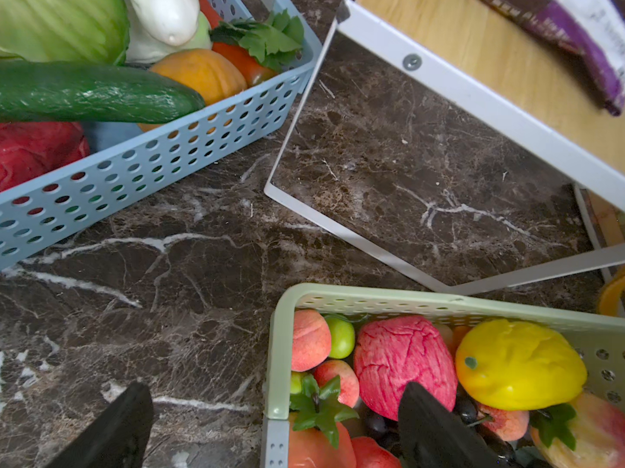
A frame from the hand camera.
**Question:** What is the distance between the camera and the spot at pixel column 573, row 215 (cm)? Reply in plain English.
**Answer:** The spot at pixel column 573, row 215 appears at a camera distance of 40.7 cm.

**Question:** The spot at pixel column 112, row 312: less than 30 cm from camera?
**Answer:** yes

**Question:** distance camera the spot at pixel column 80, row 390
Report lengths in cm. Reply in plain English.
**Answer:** Along the camera's viewing axis, the spot at pixel column 80, row 390 is 17.5 cm out.

